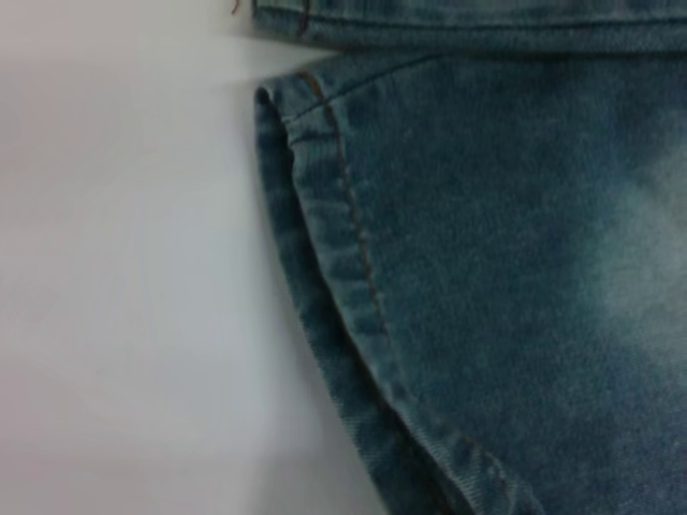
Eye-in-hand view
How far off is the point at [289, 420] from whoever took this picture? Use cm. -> 20.8cm
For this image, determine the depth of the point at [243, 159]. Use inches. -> 8.4in
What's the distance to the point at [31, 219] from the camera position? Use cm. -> 20.9cm
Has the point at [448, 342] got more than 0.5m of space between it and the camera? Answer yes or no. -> no
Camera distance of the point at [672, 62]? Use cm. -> 22.1cm
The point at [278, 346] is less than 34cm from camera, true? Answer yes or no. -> yes
